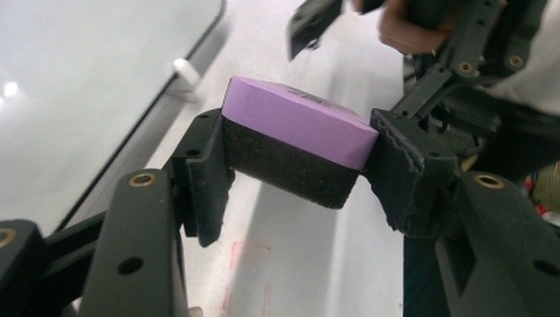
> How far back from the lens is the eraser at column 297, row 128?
3.8 inches
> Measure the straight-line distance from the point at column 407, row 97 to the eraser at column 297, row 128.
2.6 inches
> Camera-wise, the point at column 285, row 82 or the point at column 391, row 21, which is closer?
the point at column 391, row 21
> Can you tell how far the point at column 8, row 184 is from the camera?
4.7 inches
